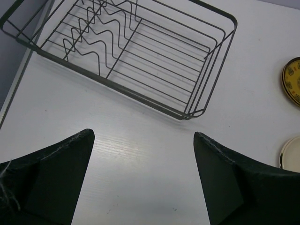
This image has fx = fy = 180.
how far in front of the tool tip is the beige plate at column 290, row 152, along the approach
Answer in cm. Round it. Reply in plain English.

Close to 12 centimetres.

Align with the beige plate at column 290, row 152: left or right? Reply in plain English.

right

